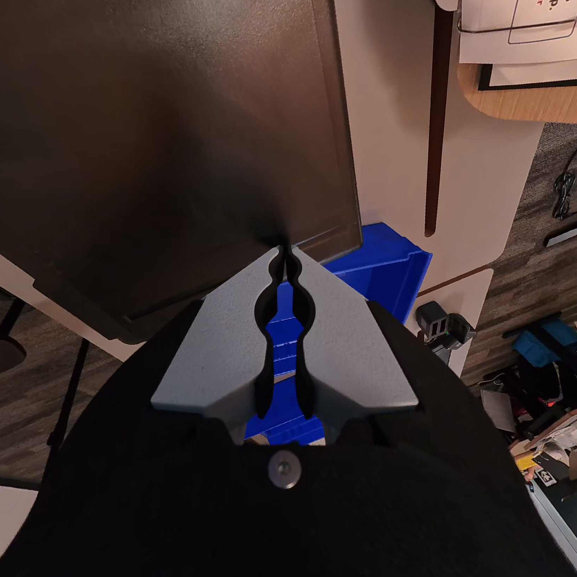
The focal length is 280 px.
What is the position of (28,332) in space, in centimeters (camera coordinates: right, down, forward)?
(-121.1, 19.6, 131.5)

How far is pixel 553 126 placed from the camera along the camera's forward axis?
1269mm

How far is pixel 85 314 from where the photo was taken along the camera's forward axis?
0.150 m

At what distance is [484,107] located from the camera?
0.242 metres

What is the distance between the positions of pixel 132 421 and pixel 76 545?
0.82 inches

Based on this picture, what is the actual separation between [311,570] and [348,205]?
138 mm

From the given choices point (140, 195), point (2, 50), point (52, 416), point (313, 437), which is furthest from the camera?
point (52, 416)

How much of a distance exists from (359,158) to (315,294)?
0.322 meters

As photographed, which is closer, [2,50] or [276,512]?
[276,512]

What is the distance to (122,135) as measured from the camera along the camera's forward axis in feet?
0.321

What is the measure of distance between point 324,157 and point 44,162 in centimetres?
10.8

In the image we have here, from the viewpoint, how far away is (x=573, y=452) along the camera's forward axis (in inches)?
101.61

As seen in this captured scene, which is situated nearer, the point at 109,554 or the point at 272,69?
the point at 109,554

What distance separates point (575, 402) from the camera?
262.6 cm

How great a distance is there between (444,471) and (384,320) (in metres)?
0.041

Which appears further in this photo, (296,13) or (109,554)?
(296,13)

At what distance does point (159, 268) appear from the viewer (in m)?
0.141

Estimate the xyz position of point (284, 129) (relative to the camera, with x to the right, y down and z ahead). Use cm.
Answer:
(-0.2, -6.6, 11.2)

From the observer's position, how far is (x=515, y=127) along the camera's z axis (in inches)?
15.14

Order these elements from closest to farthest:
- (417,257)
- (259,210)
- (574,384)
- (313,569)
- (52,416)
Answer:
(313,569) → (259,210) → (417,257) → (52,416) → (574,384)

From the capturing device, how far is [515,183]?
462mm

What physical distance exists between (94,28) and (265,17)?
5.2 centimetres

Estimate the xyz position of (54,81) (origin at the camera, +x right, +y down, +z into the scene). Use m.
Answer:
(-0.073, -0.065, 0.083)
